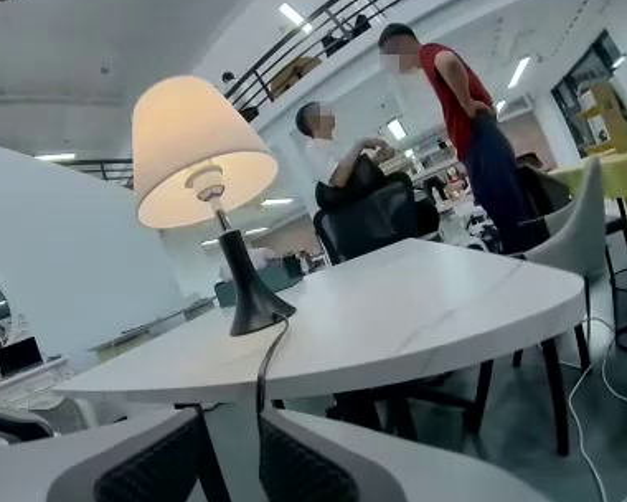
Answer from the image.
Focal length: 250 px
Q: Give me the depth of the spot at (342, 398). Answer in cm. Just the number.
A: 30.4
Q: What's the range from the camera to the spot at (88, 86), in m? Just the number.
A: 3.029
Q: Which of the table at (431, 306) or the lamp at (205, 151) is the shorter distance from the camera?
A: table
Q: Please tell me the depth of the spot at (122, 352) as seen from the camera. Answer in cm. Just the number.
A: 109.0
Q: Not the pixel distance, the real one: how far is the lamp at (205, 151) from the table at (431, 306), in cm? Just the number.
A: 24.7
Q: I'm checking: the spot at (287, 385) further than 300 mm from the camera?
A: no
